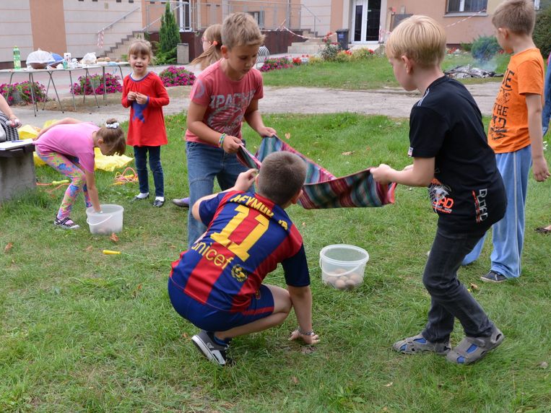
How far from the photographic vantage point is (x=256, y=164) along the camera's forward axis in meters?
3.60

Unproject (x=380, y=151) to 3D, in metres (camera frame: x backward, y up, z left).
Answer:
(-7.76, 0.80, -1.54)

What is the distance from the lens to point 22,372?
116 inches

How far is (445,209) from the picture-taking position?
2743 millimetres

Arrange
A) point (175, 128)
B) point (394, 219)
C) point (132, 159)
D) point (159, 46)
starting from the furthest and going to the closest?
1. point (159, 46)
2. point (175, 128)
3. point (132, 159)
4. point (394, 219)

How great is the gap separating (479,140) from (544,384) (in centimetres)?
136

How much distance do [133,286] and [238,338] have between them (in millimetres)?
1129

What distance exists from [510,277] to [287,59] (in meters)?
19.5

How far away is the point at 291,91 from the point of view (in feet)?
49.1

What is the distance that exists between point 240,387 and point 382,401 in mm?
760

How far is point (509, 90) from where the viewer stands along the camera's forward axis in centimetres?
379

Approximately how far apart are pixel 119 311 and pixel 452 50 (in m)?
24.9

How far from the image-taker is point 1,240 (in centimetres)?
491

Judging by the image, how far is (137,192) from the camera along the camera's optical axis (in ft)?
21.3

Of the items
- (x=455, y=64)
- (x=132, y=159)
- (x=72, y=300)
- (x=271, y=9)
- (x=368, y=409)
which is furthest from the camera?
(x=271, y=9)

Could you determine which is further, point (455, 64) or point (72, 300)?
point (455, 64)

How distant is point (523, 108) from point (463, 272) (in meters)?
1.35

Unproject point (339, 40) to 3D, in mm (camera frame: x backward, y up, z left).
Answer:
(-26869, 8409, -3246)

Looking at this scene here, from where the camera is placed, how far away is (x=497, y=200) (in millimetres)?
2702

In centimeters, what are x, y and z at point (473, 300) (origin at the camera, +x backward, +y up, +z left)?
(-295, -52, -109)

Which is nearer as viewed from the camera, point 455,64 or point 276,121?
point 276,121

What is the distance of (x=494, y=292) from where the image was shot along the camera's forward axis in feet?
12.9
